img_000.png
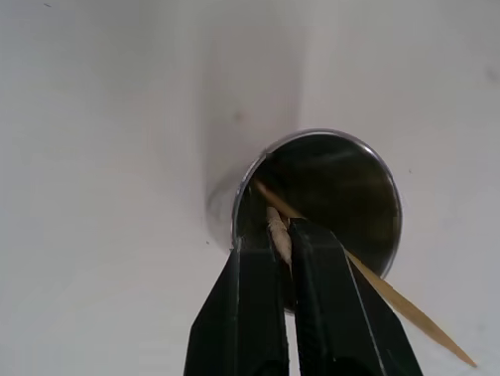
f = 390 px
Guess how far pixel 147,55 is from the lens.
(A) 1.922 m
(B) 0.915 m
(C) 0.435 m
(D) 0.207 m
D

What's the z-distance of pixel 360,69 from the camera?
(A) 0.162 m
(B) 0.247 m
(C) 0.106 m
B

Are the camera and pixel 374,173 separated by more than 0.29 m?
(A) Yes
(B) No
B

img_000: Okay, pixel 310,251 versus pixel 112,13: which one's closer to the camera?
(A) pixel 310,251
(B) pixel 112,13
A

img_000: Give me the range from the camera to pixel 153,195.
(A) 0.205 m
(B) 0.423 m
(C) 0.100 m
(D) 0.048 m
A

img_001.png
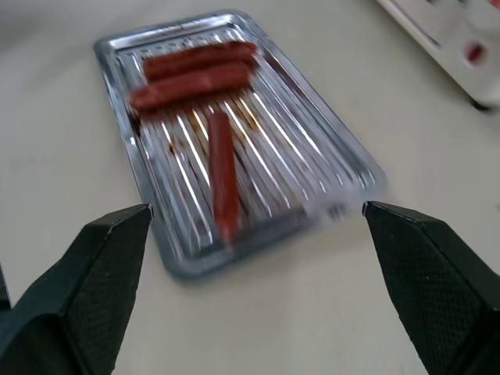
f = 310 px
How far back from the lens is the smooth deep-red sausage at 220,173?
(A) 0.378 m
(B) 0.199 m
B

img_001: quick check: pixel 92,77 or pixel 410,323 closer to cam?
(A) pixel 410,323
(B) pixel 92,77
A

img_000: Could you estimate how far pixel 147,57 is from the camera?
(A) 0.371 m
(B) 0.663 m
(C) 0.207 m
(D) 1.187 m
C

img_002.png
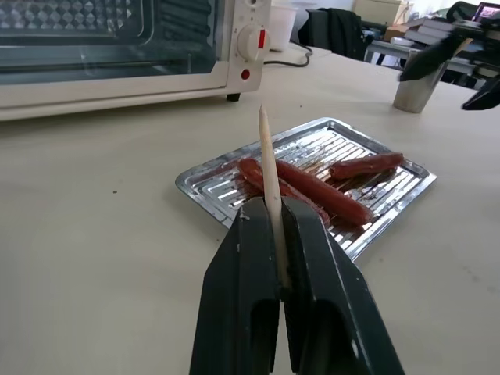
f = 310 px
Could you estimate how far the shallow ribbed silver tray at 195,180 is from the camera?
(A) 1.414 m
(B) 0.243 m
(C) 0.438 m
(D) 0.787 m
B

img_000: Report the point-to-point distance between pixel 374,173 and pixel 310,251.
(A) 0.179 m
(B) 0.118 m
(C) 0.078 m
C

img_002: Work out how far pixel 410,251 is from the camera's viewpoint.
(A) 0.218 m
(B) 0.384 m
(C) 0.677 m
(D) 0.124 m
A

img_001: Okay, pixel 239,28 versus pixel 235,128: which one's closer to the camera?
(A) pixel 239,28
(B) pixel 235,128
B

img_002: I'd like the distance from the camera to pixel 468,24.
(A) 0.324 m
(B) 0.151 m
A

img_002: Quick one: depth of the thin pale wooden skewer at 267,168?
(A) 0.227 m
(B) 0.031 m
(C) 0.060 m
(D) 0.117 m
D

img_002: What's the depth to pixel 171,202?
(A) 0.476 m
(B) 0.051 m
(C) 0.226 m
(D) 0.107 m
C

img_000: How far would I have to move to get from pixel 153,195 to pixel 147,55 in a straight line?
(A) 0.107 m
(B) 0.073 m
B

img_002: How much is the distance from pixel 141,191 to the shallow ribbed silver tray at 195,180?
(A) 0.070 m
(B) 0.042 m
B

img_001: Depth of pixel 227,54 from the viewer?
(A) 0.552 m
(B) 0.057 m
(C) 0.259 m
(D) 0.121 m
C

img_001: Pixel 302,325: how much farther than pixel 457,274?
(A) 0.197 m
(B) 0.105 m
B

